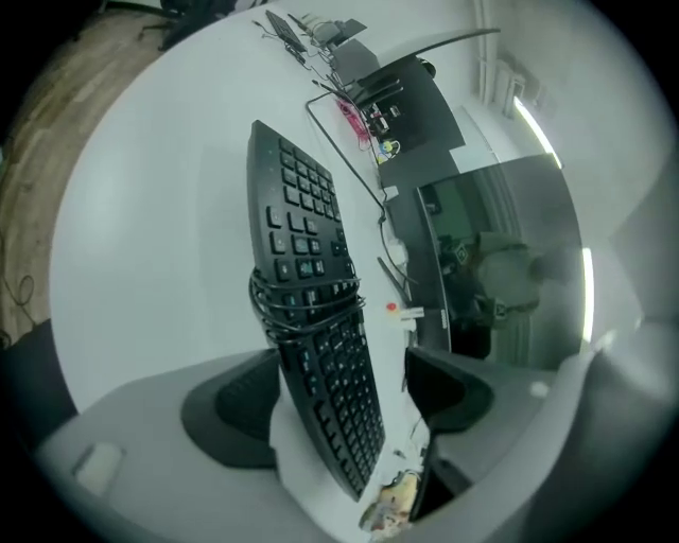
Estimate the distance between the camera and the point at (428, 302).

37.5 cm

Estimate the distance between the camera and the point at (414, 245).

44.5 cm

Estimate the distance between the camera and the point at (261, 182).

10.8 cm

